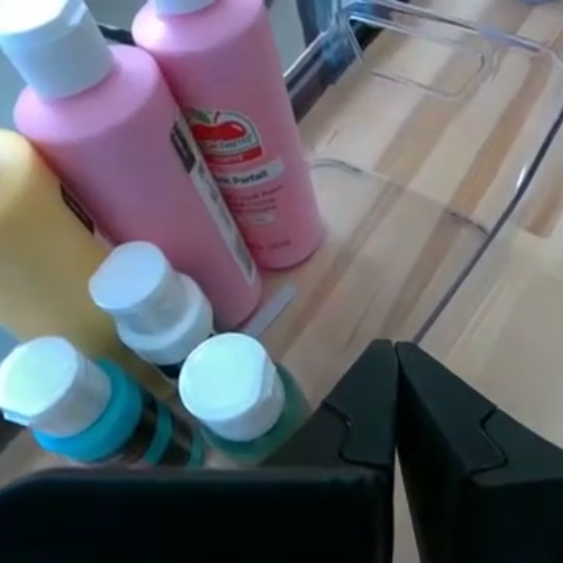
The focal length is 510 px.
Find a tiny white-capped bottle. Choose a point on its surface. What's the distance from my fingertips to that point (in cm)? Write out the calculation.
Where the fingertips would meet: pixel (394, 374), depth ~ 11.0 cm
Tiny white-capped bottle: pixel (154, 302), depth ~ 17.3 cm
Forward = object depth - fingertip depth = 17.3 - 11.0 = 6.3 cm
Right of the fingertips ~ -7.6 cm
Down from the fingertips ~ -1.3 cm
Distance = sqrt(forward**2 + right**2 + down**2) = sqrt(6.3**2 + (-7.6)**2 + (-1.3)**2) = 10.0 cm
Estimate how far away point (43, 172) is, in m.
0.159
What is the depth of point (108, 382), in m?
0.173
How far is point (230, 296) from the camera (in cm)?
25.3
